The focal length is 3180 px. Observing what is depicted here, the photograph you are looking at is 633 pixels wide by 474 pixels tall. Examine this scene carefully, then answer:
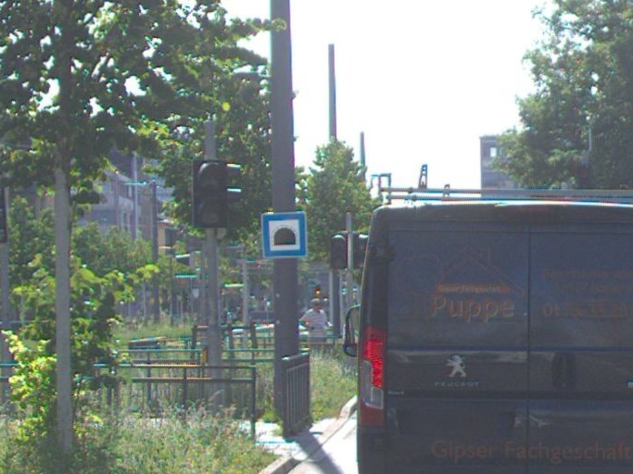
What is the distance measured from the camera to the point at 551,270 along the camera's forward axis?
18179 millimetres

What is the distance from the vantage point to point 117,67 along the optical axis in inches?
994

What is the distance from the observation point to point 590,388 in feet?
59.6

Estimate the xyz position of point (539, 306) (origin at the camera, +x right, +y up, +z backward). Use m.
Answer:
(1.27, -0.40, -18.09)

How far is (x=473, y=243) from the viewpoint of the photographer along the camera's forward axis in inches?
716

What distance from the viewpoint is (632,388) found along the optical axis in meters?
18.1

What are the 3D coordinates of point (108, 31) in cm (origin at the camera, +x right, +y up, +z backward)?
(-162, 159, -2506)

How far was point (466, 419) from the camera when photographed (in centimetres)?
1811

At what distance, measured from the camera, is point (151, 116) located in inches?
1002

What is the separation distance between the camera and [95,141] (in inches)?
1023

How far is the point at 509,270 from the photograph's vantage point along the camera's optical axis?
717 inches

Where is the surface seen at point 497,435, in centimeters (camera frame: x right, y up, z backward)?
(103, -113, -1816)
